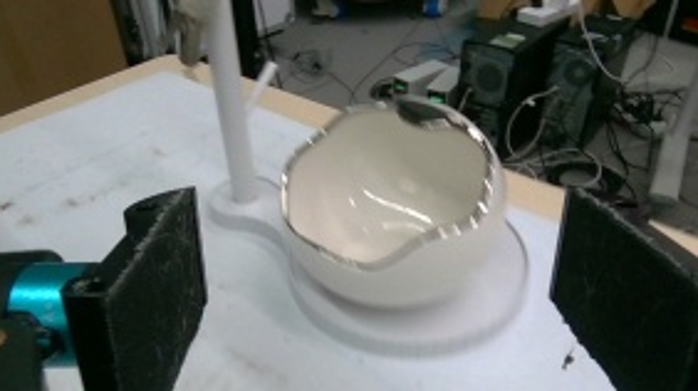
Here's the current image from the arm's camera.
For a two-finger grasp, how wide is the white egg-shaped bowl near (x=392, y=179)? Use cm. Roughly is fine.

13

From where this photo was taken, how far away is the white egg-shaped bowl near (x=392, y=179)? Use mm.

370

